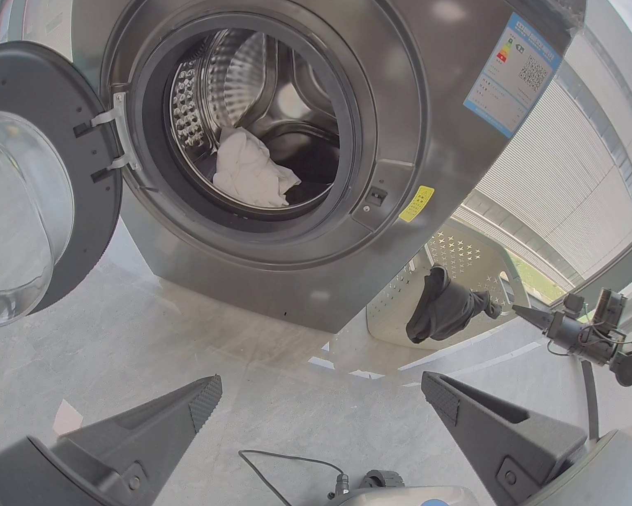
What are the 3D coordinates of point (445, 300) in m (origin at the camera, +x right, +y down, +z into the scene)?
(0.249, 0.088, 0.367)

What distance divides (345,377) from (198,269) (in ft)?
1.60

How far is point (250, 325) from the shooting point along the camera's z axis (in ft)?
1.90

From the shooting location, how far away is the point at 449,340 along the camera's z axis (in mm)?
579

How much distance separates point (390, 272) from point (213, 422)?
1.757 feet

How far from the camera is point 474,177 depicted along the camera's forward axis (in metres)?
0.20

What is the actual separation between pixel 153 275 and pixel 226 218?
433 mm

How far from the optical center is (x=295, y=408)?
468 mm

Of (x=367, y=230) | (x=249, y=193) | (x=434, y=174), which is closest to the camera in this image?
(x=434, y=174)

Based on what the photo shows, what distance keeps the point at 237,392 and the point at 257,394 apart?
0.170ft

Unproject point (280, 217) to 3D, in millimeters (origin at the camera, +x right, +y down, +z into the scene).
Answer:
(-65, -66, 392)

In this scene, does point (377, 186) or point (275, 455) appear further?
point (275, 455)

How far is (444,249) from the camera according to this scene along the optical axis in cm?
60.9

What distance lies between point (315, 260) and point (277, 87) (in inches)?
15.51

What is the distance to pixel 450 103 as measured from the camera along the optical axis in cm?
16.0

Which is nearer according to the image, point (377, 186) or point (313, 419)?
point (377, 186)

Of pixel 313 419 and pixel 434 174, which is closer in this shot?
pixel 434 174

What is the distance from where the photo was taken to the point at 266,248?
37.7 centimetres

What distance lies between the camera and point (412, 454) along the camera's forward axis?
0.43 metres

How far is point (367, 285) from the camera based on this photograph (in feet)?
1.30

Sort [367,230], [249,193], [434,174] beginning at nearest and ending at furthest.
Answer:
[434,174] → [367,230] → [249,193]

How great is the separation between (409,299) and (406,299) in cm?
1.0

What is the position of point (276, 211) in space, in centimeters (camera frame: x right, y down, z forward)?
(-7.5, -8.0, 40.5)
